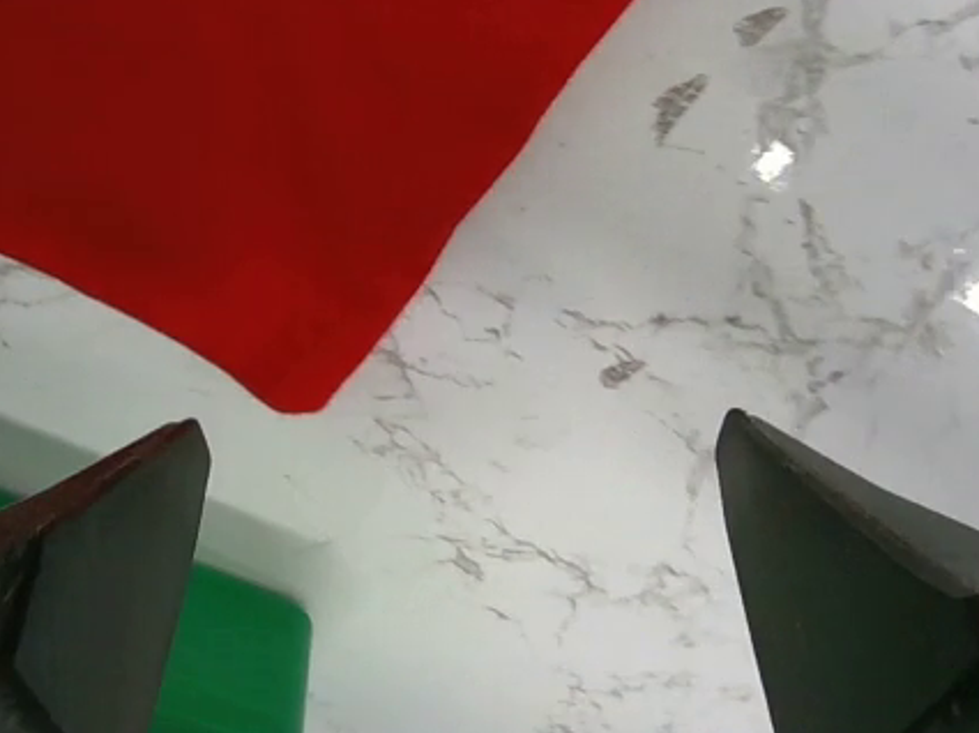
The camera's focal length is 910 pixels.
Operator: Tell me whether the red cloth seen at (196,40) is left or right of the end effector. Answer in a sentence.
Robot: Aligning the TCP with the red cloth requires a shift to the left.
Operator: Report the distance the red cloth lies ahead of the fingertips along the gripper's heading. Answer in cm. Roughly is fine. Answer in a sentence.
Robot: Projected onto the approach axis, the distance from the fingertips to the red cloth comes to 6 cm.
